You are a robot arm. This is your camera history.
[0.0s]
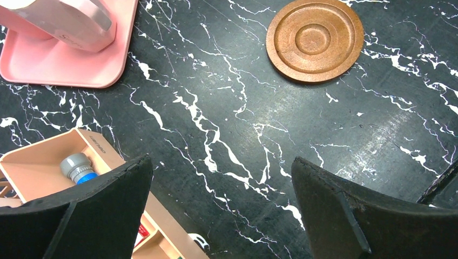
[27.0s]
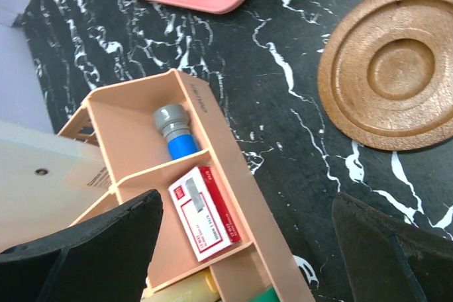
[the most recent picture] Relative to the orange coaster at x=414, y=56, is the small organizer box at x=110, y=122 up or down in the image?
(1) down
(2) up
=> (1) down
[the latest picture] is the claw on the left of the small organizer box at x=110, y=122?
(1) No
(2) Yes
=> (1) No
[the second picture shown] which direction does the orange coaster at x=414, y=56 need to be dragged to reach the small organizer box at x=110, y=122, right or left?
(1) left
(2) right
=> (1) left
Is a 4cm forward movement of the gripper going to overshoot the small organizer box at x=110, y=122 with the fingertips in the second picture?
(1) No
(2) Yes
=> (1) No
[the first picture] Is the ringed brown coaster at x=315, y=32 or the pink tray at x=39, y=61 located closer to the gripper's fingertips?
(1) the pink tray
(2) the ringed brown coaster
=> (2) the ringed brown coaster
